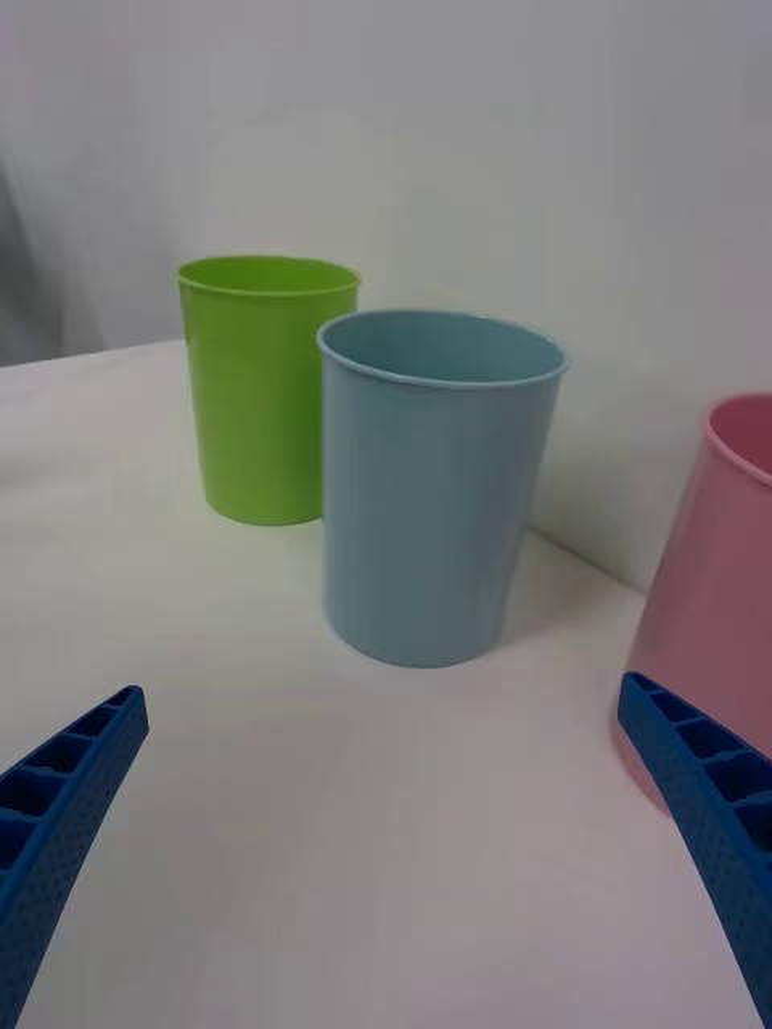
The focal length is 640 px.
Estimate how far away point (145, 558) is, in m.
0.56
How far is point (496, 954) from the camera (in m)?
0.31
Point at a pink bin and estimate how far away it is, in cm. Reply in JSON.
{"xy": [718, 563], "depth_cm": 30.9}
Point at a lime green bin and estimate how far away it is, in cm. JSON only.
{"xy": [256, 385], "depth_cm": 53.9}
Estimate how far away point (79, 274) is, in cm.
148.3
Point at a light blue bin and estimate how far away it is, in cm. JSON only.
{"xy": [435, 481], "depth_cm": 38.5}
